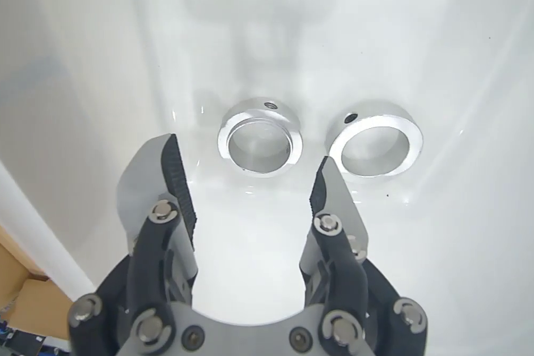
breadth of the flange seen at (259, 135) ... 46 mm
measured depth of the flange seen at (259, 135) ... 154 mm
